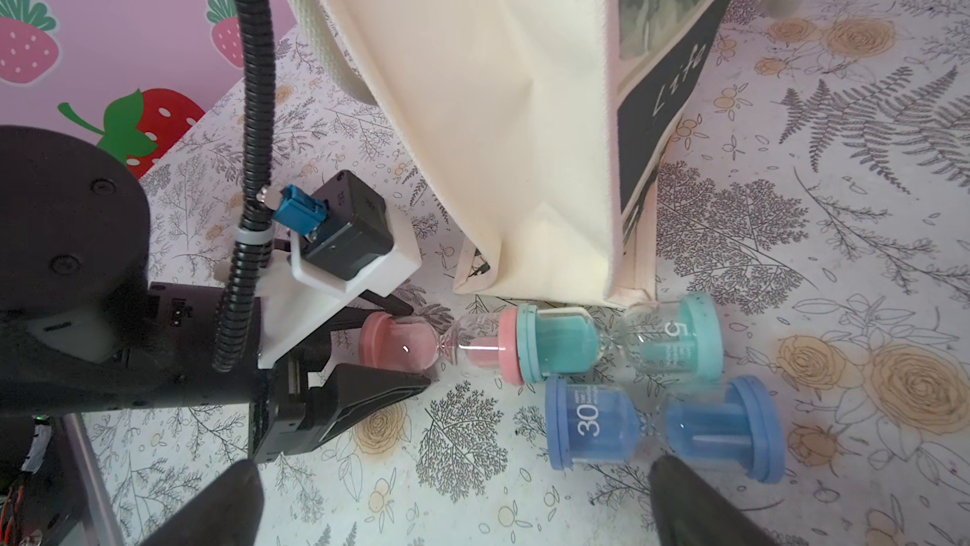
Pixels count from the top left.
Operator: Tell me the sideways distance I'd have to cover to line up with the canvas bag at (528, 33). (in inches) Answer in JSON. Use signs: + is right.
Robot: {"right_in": 1.0}
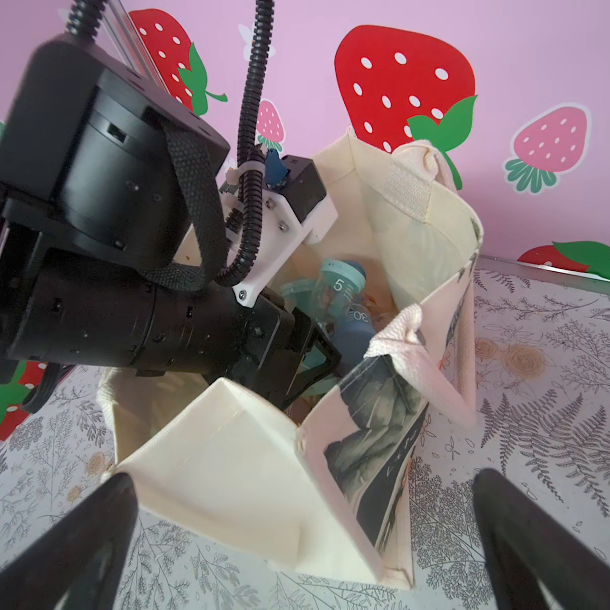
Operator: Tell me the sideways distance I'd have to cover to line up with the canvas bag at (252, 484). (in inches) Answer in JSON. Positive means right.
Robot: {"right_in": -1.2}
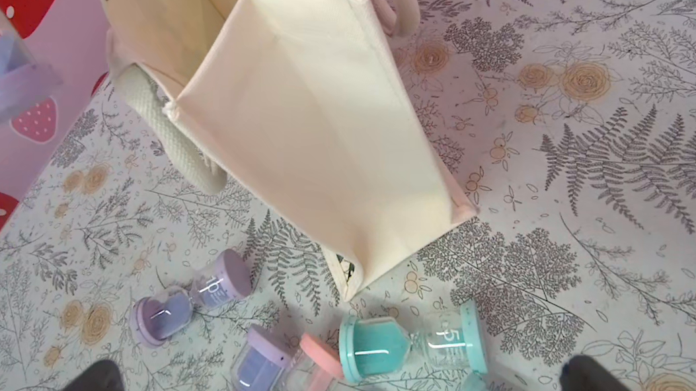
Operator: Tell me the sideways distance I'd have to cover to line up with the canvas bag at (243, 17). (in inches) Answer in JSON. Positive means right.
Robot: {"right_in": -1.8}
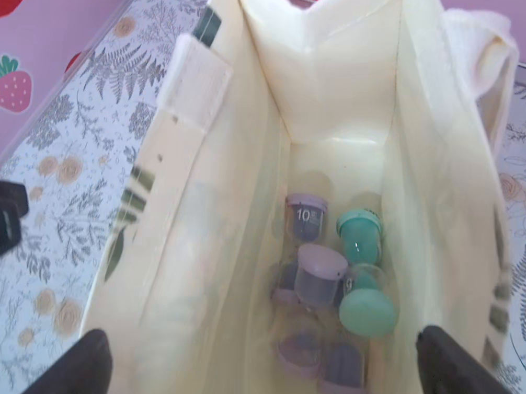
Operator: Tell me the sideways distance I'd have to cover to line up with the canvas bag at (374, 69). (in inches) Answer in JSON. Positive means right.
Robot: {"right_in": 2.8}
